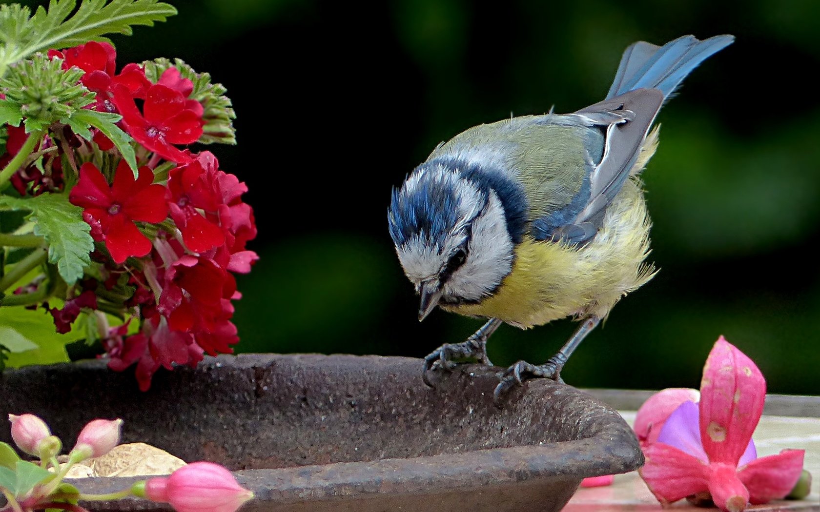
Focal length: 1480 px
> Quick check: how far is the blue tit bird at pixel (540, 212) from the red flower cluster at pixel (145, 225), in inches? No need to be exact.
5
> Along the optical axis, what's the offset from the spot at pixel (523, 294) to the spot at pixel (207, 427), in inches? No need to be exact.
-2
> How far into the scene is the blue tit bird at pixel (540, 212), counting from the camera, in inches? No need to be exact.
15
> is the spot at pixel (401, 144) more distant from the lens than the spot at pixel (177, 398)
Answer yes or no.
Yes
